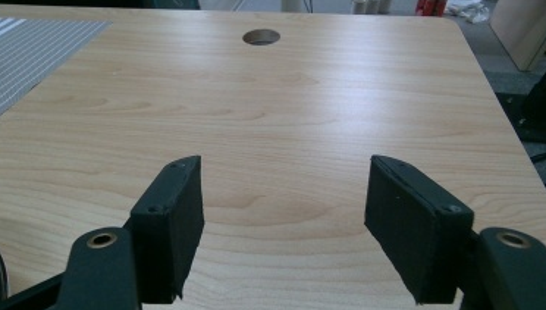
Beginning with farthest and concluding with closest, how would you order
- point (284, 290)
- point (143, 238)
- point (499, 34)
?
1. point (499, 34)
2. point (284, 290)
3. point (143, 238)

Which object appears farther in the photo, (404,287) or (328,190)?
(328,190)

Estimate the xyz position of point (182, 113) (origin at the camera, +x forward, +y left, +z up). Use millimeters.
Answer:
(306, 88, 40)

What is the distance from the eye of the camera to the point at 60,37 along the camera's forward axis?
440mm

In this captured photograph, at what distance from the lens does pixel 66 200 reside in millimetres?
232

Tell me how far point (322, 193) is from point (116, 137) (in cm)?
18.9

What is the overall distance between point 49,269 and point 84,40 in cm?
35.2

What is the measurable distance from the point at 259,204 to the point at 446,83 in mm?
239

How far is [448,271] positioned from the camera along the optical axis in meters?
0.072

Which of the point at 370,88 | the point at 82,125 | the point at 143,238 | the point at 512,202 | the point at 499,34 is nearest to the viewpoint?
the point at 143,238

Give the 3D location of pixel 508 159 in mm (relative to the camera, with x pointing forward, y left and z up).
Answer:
(254, -183, -4)

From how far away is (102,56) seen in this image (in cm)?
39.4

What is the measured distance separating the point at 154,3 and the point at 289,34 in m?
1.404

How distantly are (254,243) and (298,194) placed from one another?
0.050 metres

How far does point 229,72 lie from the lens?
14.05 inches

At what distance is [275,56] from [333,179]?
0.199 metres

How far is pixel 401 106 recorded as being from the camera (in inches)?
11.99

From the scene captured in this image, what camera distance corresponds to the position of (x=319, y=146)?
0.884 ft

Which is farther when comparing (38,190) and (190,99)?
(190,99)

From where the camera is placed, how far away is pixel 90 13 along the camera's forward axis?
0.501 metres

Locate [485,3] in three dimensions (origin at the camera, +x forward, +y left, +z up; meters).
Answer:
(2.102, -1.353, 0.966)

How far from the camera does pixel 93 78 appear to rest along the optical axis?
35.8 centimetres

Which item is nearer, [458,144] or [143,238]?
[143,238]
